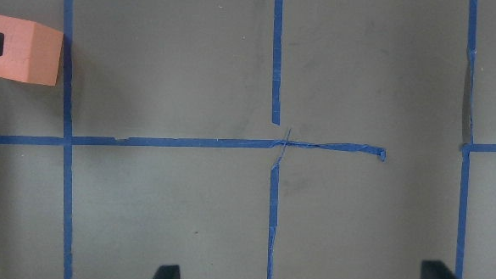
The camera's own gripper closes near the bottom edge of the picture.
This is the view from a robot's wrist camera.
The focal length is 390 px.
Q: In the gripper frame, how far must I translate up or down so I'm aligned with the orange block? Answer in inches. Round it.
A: up by 5
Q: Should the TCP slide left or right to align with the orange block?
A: left
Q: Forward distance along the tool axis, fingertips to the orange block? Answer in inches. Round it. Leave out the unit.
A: 10
